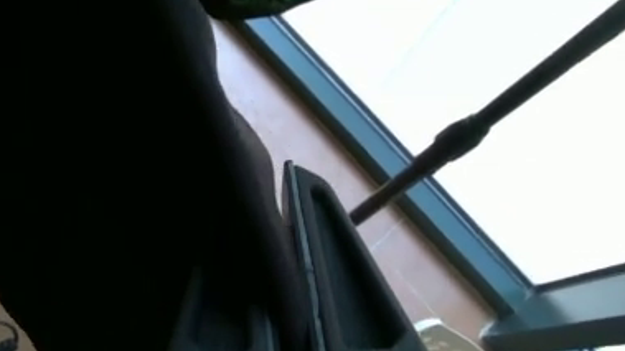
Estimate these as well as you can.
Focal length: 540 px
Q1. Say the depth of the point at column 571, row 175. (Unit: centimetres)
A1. Roughly 129.9 centimetres

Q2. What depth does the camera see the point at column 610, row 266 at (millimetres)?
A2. Roughly 1260 millimetres

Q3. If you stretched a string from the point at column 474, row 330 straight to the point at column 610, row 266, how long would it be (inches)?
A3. Roughly 14.2 inches

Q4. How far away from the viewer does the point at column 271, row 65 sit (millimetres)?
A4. Roughly 1534 millimetres

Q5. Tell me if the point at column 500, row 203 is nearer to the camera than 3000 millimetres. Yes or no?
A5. Yes

